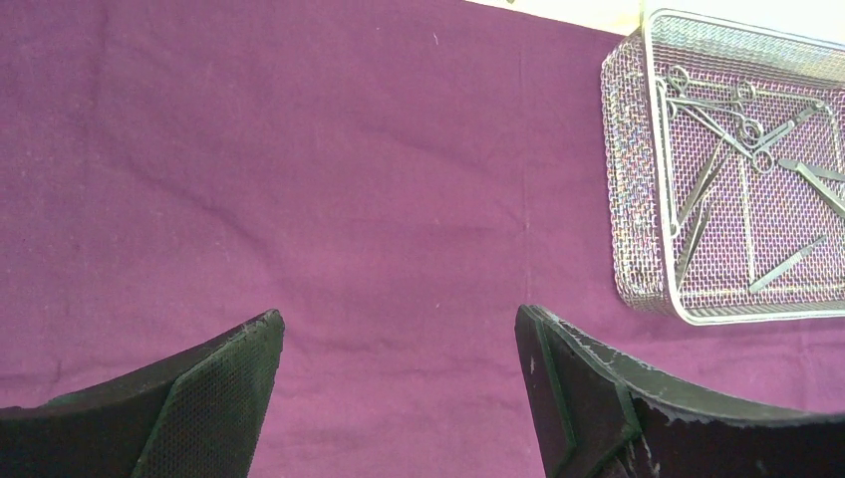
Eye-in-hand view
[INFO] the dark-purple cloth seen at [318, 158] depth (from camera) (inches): 12.2
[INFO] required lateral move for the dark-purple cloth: left
